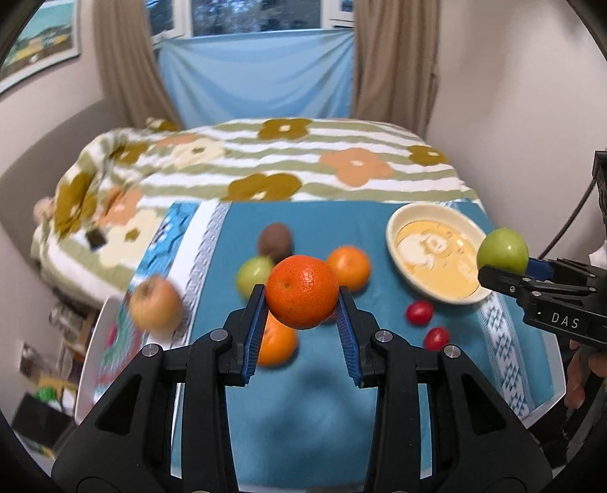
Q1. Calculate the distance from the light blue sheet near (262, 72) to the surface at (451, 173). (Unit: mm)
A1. 1243 mm

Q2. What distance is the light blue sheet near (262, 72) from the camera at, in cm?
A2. 122.7 cm

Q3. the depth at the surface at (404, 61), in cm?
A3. 105.8 cm

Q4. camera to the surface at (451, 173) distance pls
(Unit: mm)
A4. 794 mm

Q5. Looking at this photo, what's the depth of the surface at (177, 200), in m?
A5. 0.748 m

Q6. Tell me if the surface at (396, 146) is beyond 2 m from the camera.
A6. no

